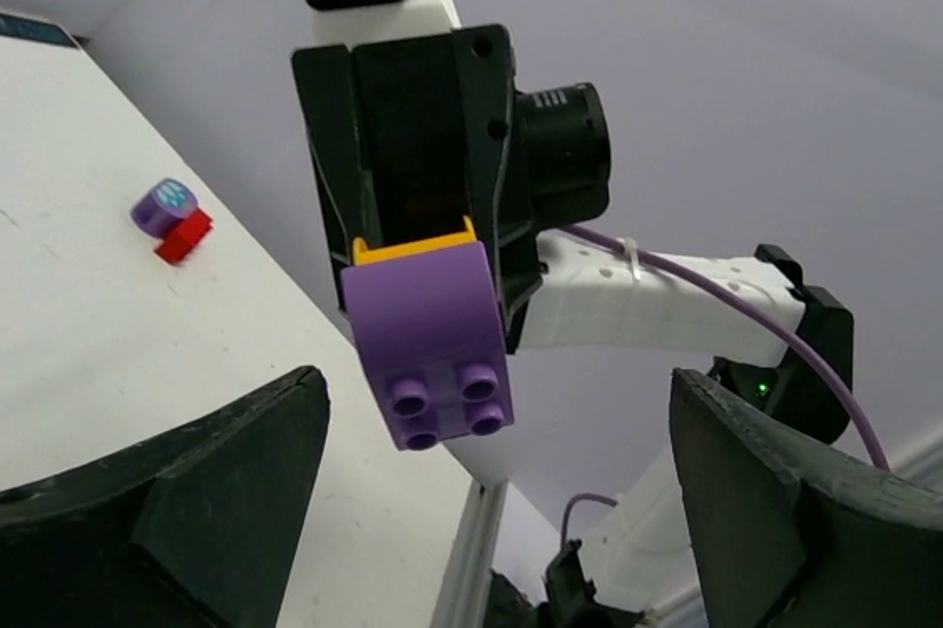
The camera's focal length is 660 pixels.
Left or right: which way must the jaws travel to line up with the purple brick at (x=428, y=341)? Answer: left
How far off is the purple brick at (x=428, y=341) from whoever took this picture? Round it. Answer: 14 centimeters
